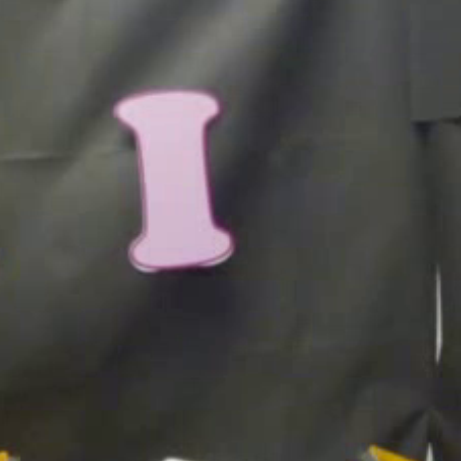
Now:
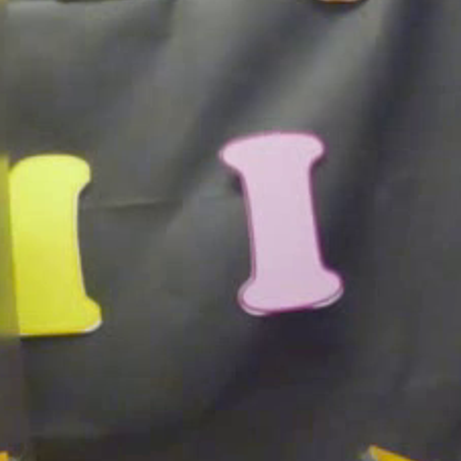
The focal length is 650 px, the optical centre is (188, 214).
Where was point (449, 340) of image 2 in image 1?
[338, 303]
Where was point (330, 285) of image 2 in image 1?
[220, 244]
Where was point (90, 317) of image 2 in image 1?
out of view
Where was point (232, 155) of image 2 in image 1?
[127, 112]
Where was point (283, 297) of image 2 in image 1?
[173, 255]
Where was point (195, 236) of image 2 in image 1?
[88, 192]
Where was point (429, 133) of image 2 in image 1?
[325, 98]
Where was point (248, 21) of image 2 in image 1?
out of view
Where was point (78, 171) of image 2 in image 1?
out of view
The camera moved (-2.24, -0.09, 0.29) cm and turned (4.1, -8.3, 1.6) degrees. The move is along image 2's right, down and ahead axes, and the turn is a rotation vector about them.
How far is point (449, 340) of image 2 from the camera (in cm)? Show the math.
In image 1: (338, 303)
Lens distortion: too large to triangulate
Depth ≈ 94.1 cm
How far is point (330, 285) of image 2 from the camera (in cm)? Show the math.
In image 1: (220, 244)
Lens distortion: too large to triangulate
Depth ≈ 94.5 cm
